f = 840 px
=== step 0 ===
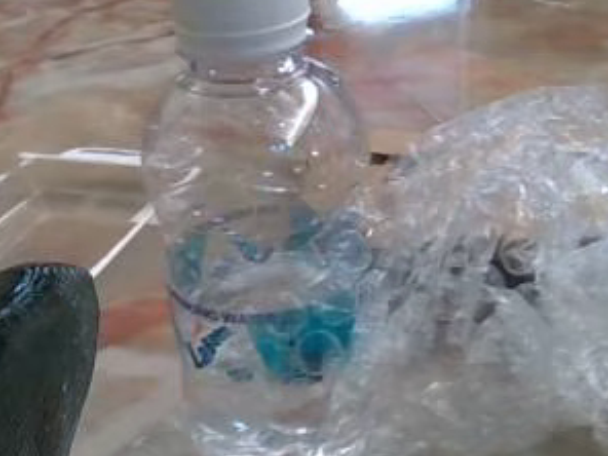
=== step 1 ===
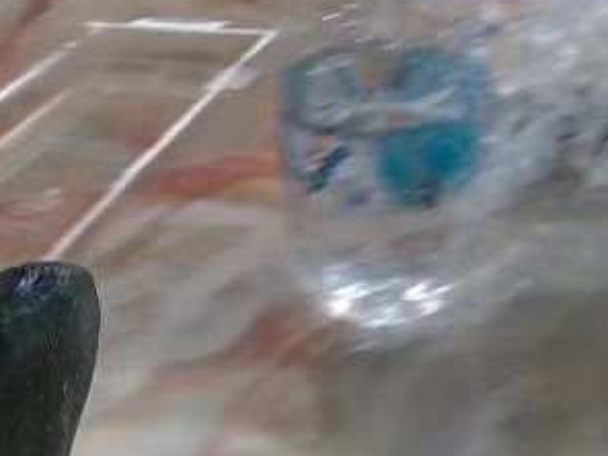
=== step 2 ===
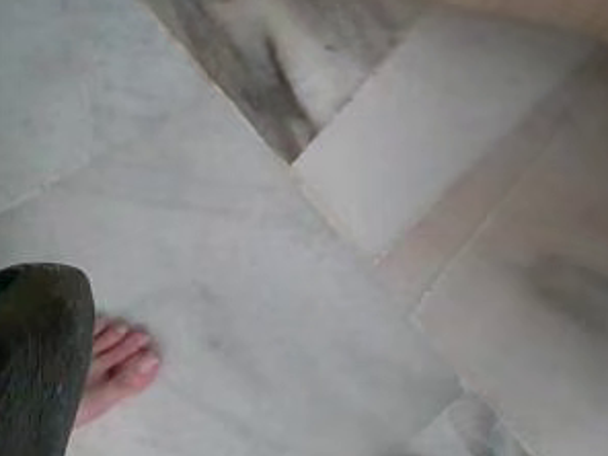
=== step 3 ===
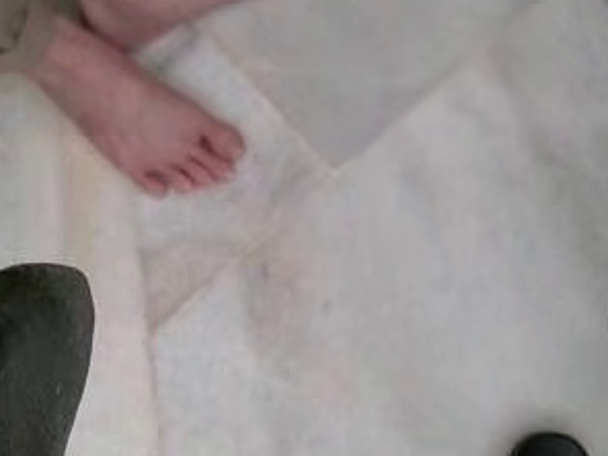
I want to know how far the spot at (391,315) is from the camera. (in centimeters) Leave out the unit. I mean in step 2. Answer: 67.3
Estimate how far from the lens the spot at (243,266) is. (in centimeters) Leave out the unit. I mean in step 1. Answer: 25.9
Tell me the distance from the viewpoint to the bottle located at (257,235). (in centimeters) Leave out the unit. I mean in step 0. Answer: 18.8
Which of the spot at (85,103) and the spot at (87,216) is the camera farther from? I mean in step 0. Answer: spot at (85,103)
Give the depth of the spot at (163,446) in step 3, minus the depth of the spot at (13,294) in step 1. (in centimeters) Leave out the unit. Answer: 61.6
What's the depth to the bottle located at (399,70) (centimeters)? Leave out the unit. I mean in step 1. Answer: 18.5
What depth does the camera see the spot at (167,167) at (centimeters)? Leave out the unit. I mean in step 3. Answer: 73.6
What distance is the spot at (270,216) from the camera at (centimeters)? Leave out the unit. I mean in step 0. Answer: 18.7
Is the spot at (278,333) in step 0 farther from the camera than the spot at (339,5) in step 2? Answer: no
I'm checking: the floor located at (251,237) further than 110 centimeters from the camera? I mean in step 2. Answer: no
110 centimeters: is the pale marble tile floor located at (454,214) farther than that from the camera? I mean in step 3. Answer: no
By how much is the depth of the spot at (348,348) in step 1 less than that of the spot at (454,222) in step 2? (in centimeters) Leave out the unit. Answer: 45.7
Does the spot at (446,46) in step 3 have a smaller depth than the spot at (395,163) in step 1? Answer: no
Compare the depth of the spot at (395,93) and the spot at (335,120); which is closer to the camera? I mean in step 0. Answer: spot at (335,120)
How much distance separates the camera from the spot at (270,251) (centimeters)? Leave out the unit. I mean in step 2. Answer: 68.5
